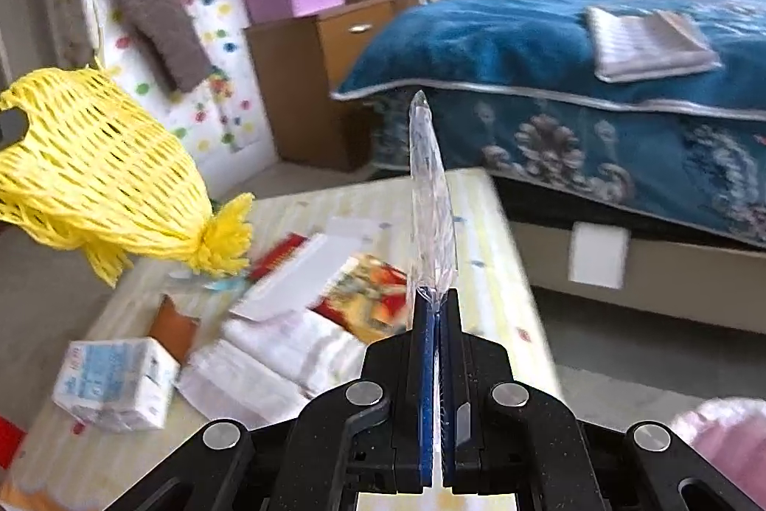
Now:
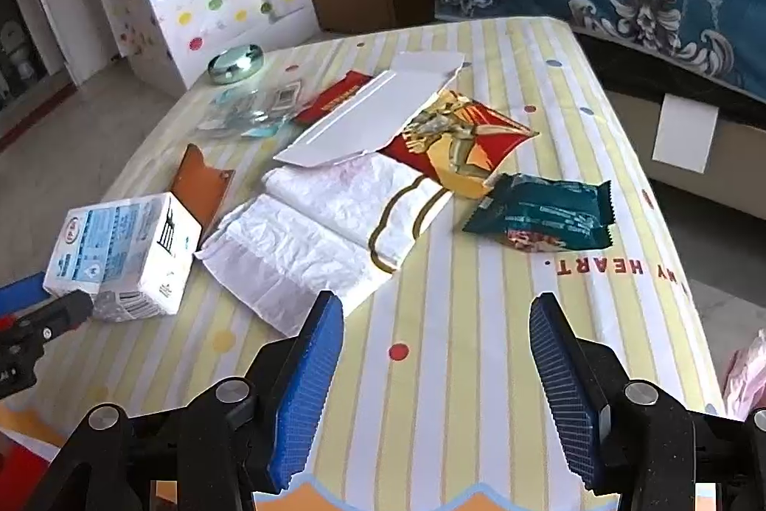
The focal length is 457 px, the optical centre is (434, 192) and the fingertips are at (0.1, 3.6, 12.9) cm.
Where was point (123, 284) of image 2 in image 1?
[122, 405]
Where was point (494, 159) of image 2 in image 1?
[393, 314]
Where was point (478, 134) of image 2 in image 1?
[383, 294]
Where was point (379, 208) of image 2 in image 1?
[307, 353]
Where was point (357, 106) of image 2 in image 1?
[293, 270]
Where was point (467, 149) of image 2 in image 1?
[372, 307]
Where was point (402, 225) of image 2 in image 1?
[322, 366]
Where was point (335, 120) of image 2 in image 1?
[276, 282]
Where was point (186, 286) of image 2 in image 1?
[168, 408]
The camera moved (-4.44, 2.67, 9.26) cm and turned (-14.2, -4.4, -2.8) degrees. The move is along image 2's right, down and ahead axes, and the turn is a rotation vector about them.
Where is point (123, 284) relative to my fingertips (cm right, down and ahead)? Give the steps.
Same point in image 1: (122, 405)
Lens distortion: too large to triangulate
Estimated depth ≈ 21.0 cm
Right of the camera ≈ -17.6 cm
Down from the camera ≈ 5.2 cm
Offset = (right, down, depth) − fingertips = (-17.6, 5.2, 21.0) − (0.1, 3.6, 12.9) = (-17.7, 1.6, 8.1) cm
Between the fingers? no
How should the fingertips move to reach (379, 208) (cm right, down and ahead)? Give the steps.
Same point in image 1: (307, 353)
Lens distortion: too large to triangulate
Estimated depth ≈ 26.5 cm
Right of the camera = (x − centre x) × depth ÷ focal length = (379 − 434) × 26.5 ÷ 457 = -3.2 cm
Down from the camera = (y − centre y) × depth ÷ focal length = (208 − 192) × 26.5 ÷ 457 = 0.9 cm
Offset = (right, down, depth) − fingertips = (-3.2, 0.9, 26.5) − (0.1, 3.6, 12.9) = (-3.3, -2.7, 13.6) cm
Between the fingers? no
